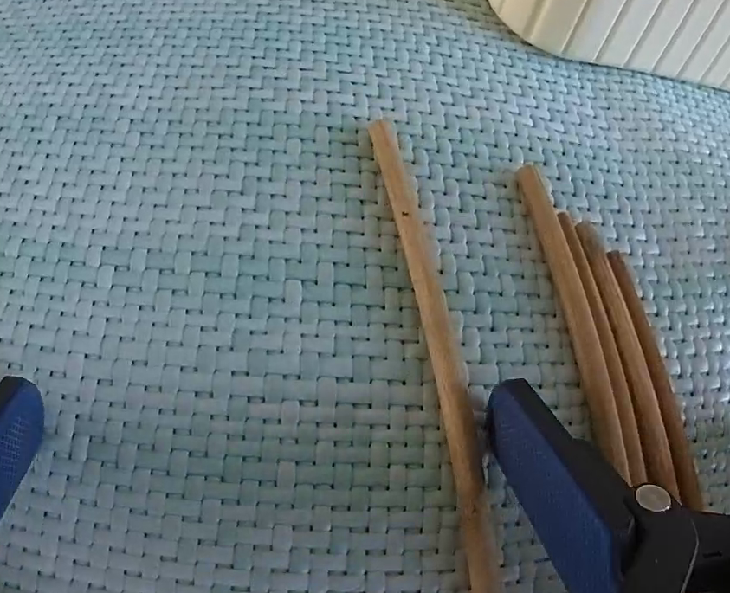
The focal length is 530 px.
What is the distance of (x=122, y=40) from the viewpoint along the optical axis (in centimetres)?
14.7

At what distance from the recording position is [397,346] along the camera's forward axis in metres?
0.123

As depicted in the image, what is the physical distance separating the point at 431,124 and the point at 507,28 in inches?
2.61

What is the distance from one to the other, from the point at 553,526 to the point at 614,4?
15.6 centimetres

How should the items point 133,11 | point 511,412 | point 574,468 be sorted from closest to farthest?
point 574,468
point 511,412
point 133,11

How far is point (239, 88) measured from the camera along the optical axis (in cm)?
14.4

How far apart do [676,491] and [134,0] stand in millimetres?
229

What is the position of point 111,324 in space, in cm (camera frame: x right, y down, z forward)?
(-5.8, 0.7, 11.3)

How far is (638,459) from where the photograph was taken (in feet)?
0.385

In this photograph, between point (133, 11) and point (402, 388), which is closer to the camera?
point (402, 388)

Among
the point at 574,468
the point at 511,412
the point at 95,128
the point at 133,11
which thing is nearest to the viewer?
the point at 574,468

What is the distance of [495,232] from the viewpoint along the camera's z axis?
0.139 meters

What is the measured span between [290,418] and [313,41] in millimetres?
117

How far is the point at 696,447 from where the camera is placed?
0.123 metres

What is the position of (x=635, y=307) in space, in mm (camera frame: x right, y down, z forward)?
(75, 5, 135)

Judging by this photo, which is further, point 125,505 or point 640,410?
point 640,410

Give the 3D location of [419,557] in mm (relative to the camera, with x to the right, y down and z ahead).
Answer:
(14, 56, 105)

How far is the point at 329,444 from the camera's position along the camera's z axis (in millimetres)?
112

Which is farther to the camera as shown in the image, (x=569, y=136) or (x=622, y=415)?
(x=569, y=136)

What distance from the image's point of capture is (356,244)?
5.15 inches

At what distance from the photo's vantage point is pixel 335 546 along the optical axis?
4.09 inches

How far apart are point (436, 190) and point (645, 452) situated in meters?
0.089

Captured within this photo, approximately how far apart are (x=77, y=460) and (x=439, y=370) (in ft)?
0.270
